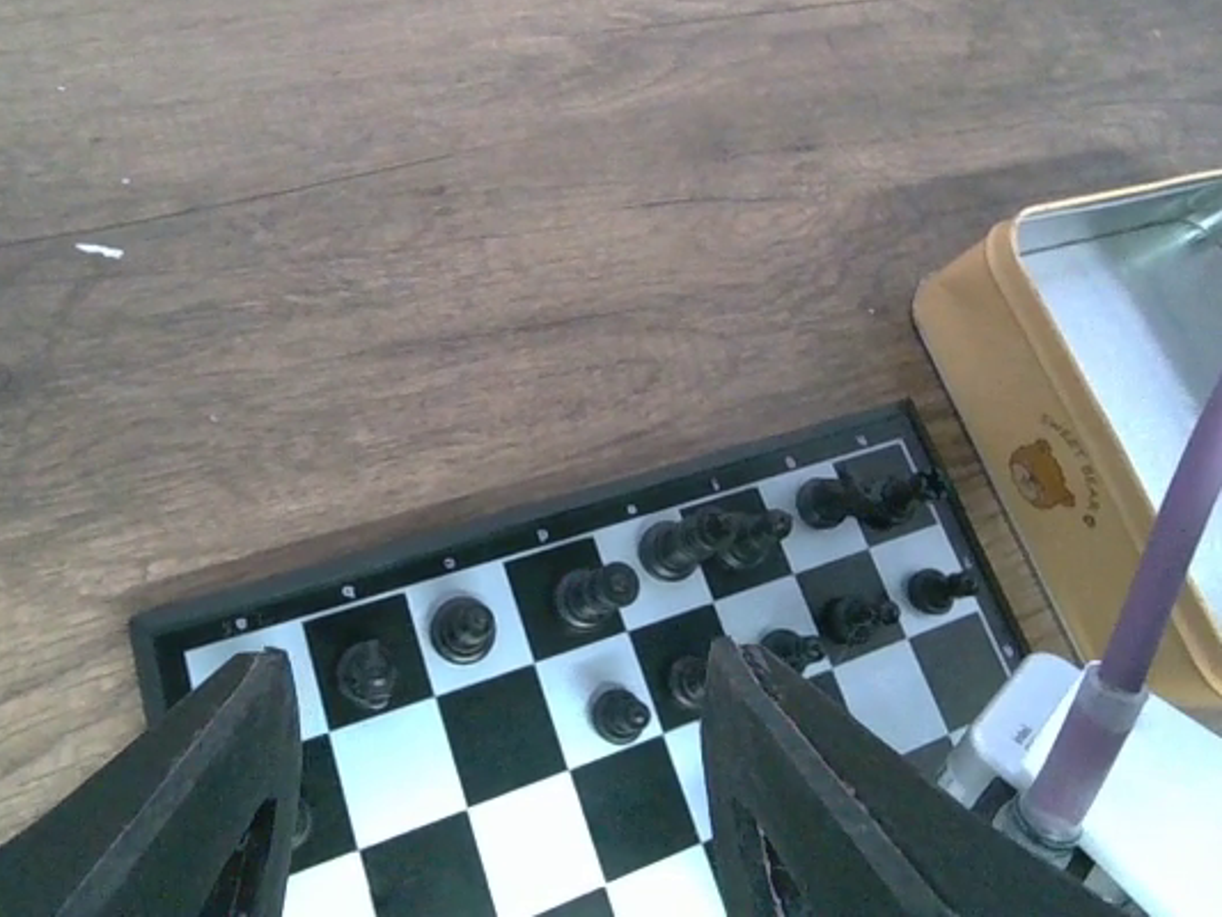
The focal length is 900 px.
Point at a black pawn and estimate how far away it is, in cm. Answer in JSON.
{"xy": [466, 629], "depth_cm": 25.7}
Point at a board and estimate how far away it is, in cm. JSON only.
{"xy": [471, 801], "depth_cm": 25.3}
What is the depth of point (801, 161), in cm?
39.1
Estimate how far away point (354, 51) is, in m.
0.36
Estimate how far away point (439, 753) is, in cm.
25.6
